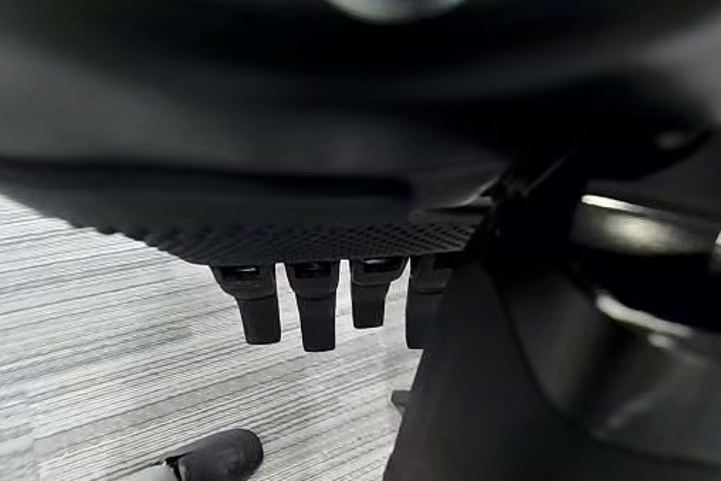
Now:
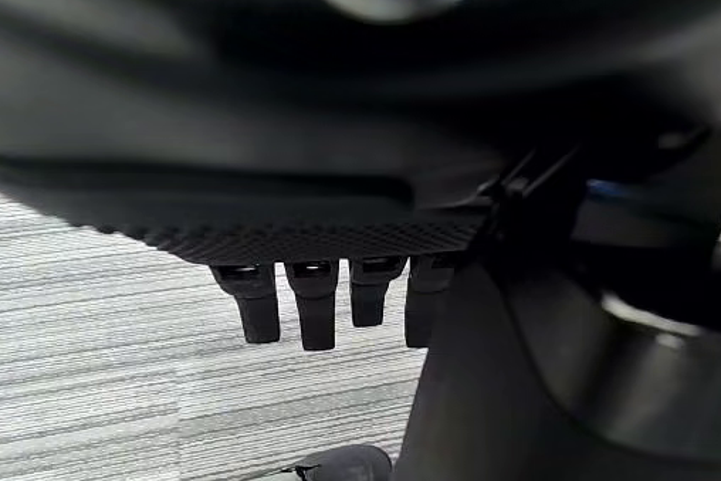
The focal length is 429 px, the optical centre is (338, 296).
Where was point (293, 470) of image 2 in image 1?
[163, 461]
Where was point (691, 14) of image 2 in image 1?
on the gripper
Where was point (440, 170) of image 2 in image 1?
on the gripper
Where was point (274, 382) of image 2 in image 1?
[136, 384]
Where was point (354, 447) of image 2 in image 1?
[224, 432]
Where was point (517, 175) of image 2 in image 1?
on the gripper
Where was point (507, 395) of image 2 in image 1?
on the gripper
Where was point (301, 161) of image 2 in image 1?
on the gripper
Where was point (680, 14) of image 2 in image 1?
on the gripper
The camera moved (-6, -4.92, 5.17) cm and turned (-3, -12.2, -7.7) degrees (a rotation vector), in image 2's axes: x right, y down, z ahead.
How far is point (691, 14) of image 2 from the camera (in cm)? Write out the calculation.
Same point in image 1: it moves with the camera, so can't triangulate
Depth ≈ 4.8 cm
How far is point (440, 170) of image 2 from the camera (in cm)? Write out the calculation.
Same point in image 1: it moves with the camera, so can't triangulate
Depth ≈ 6.1 cm
